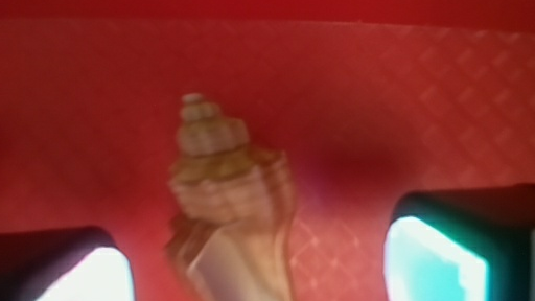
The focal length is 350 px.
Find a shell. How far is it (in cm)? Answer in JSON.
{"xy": [226, 230], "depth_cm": 6.8}
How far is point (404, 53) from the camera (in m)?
0.099
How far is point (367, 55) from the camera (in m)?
0.099
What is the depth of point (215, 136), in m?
0.071
